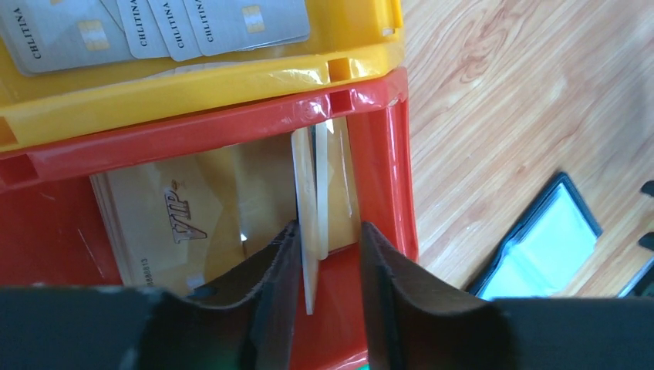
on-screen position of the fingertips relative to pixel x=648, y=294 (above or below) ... above
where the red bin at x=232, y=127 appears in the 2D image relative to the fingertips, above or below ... above
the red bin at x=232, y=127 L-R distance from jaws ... 28 millimetres left
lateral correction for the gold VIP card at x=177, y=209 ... 75 millimetres left
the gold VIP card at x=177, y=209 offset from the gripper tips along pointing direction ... 14 millimetres
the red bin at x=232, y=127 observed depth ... 98 millimetres
